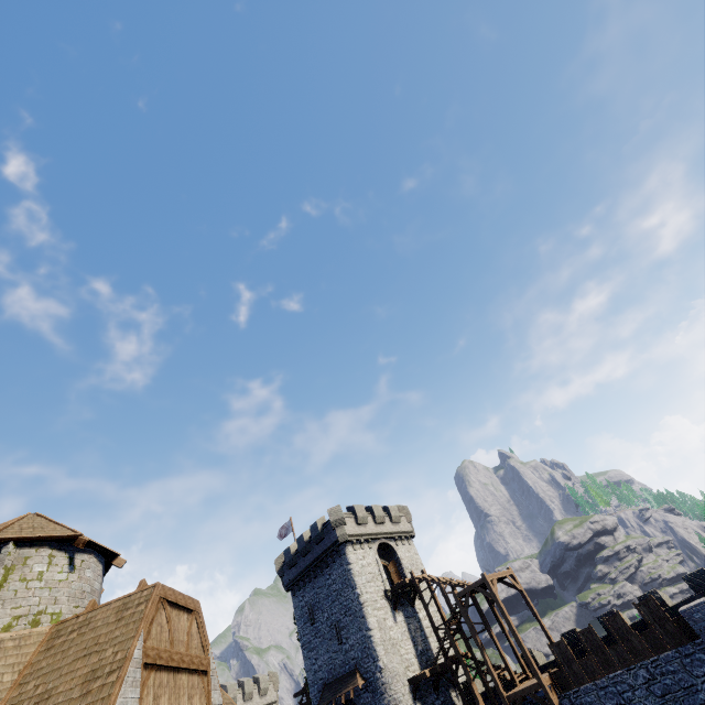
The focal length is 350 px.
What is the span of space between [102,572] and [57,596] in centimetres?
259

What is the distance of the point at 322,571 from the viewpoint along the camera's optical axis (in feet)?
110

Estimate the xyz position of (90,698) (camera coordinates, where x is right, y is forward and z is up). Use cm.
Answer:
(-584, 788, -774)

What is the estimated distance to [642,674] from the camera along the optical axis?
19.0 metres

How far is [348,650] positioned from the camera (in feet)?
95.3

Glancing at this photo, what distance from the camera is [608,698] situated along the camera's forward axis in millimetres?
19703

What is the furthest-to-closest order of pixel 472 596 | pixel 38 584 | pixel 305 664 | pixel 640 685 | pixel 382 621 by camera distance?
pixel 305 664 > pixel 382 621 > pixel 472 596 > pixel 640 685 > pixel 38 584

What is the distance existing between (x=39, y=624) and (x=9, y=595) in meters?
1.24

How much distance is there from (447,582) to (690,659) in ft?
48.8

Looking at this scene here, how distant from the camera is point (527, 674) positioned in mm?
24750

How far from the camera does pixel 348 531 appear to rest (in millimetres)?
33219

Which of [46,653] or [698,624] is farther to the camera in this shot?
[698,624]

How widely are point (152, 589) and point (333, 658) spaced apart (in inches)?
1081

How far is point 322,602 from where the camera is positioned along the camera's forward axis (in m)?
32.7

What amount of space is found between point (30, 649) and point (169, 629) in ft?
11.2

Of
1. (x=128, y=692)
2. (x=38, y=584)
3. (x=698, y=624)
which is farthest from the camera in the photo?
(x=698, y=624)

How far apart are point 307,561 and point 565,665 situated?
72.3 ft

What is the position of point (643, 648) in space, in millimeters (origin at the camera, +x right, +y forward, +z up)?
(15847, 19172, -16086)

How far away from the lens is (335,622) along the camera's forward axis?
101 feet

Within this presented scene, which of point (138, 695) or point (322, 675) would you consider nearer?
point (138, 695)

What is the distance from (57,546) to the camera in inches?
478

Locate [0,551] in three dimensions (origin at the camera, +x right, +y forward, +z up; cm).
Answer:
(-1114, 1116, -629)
